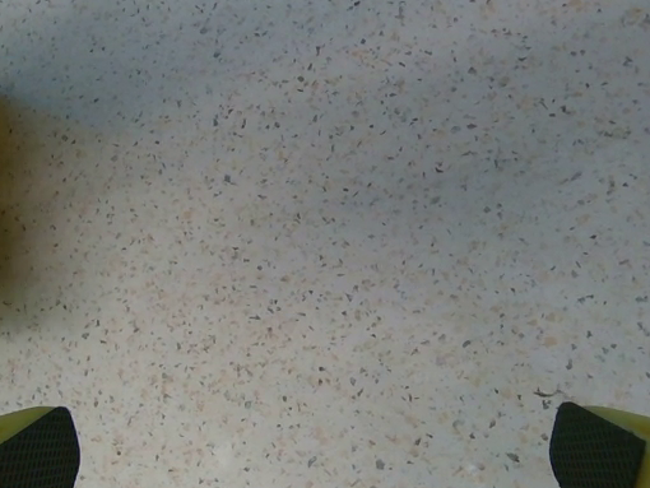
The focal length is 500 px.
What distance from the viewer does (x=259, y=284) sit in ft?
0.744

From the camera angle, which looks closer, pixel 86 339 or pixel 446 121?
pixel 446 121

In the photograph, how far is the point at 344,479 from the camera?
202mm

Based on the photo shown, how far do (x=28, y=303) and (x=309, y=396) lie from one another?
0.170m

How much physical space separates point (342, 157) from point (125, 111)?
0.421 ft

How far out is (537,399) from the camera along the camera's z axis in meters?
0.185

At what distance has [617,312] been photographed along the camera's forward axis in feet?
0.597

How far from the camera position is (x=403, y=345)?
203 millimetres

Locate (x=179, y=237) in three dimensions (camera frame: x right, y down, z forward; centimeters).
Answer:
(-7.2, -0.3, 24.4)

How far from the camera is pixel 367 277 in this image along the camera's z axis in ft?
0.696

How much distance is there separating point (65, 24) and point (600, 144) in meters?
0.295

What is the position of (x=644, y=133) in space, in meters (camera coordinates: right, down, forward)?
(0.119, -0.041, 0.189)

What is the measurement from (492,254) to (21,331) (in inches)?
9.72

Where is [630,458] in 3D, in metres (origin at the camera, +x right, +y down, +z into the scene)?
(0.045, 0.031, 0.074)

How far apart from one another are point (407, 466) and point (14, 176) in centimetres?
26.6

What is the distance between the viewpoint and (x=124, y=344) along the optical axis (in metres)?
0.244

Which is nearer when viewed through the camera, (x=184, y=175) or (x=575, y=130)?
(x=575, y=130)

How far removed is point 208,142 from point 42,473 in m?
0.190

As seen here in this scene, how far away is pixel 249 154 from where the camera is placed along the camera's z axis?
0.239 metres

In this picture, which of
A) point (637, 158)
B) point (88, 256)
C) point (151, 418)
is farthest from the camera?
point (88, 256)

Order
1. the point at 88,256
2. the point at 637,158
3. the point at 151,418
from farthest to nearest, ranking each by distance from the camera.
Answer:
the point at 88,256
the point at 151,418
the point at 637,158

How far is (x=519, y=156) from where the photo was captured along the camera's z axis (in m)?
0.201

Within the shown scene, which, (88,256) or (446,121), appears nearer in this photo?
(446,121)
